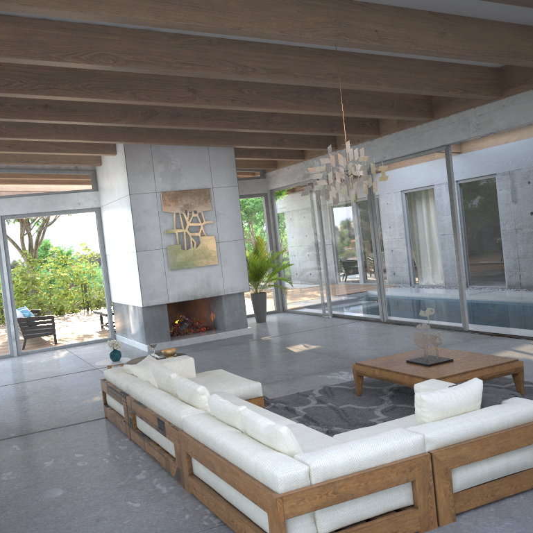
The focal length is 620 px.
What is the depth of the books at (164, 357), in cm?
738.1
